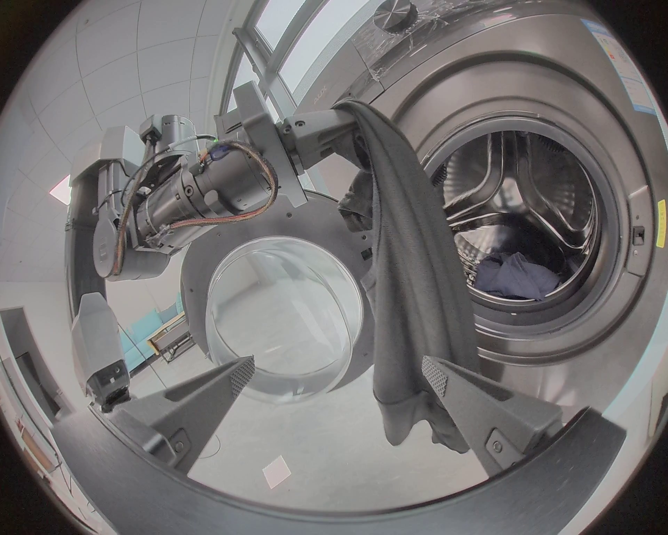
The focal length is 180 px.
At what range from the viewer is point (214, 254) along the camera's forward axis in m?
0.28

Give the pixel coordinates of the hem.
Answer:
[411, 411]

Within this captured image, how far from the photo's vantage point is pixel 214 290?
0.968 ft

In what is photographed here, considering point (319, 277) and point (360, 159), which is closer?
point (360, 159)

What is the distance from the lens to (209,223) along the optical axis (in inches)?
4.29

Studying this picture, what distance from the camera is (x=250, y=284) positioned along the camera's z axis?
0.31 m

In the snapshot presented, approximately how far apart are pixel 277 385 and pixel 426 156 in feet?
1.57

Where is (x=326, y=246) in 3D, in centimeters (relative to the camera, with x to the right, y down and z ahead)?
(-1.3, -3.4, 29.8)

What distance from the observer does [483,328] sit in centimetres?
25.4

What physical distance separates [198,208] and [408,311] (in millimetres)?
180

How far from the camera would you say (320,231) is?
29.1 centimetres

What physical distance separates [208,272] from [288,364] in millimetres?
246

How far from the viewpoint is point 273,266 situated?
0.30 meters

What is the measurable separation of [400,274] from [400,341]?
62 mm

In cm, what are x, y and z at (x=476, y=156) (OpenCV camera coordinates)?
(36.2, -27.9, 34.2)

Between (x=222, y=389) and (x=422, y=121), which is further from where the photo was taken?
(x=422, y=121)

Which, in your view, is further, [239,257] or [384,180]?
[239,257]

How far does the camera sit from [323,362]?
35.4 centimetres
